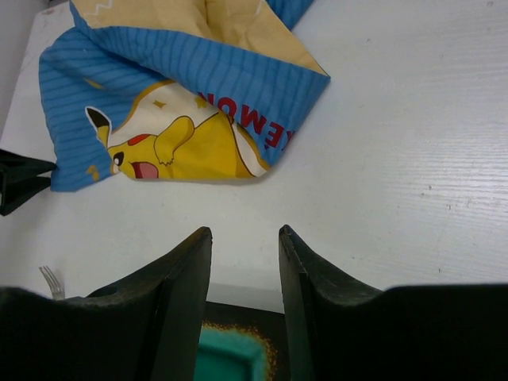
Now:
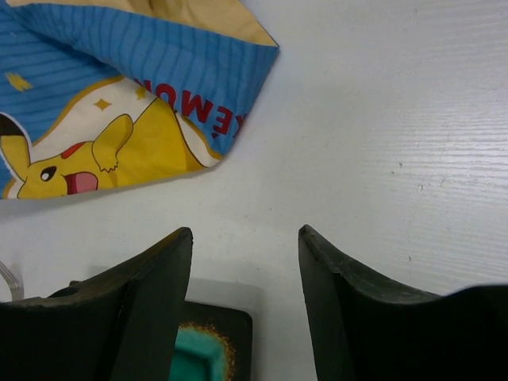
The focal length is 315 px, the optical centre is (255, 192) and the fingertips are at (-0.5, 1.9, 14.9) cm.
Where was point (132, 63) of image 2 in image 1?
[198, 79]
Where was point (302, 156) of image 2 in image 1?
[342, 174]
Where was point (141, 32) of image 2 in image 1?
[208, 54]
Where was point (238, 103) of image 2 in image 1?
[290, 120]
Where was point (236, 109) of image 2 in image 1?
[287, 126]
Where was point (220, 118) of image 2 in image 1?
[272, 133]
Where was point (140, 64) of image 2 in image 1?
[206, 80]
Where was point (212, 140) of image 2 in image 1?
[263, 151]
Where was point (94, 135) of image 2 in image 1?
[157, 130]
